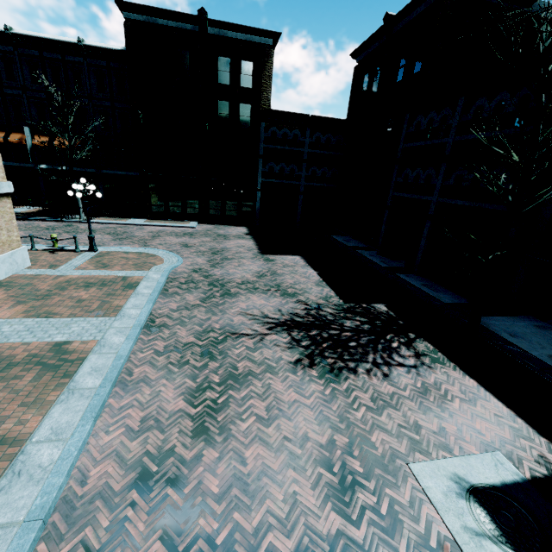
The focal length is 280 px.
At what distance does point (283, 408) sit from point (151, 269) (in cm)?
970

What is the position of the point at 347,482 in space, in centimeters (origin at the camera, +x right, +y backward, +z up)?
(120, -466, -349)

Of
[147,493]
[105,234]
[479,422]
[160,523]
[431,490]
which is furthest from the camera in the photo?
[105,234]

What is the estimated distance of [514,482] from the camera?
16.1 feet

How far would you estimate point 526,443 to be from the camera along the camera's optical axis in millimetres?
5703

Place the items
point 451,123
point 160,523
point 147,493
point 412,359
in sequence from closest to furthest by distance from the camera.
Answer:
point 160,523, point 147,493, point 412,359, point 451,123

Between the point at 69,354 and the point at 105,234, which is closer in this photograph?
the point at 69,354

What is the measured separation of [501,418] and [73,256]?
17.5 metres

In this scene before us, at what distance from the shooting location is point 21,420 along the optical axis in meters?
5.12

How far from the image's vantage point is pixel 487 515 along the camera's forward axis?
4.36 m

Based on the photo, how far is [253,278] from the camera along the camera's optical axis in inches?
527

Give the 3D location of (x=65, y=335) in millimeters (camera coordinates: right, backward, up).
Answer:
(-5808, -7633, -1634)

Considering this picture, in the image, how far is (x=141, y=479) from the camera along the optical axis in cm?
445

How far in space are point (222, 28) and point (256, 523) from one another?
2818 centimetres

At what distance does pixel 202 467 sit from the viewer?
15.4 feet

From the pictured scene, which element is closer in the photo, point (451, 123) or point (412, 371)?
point (412, 371)

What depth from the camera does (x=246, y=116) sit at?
23.6 metres

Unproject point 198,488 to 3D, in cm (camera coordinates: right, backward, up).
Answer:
(-123, -439, -338)

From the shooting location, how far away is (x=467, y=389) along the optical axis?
23.4ft

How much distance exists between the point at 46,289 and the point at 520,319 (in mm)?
18408

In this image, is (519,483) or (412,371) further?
(412,371)

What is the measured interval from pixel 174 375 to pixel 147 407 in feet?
3.37

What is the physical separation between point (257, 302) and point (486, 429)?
758 cm
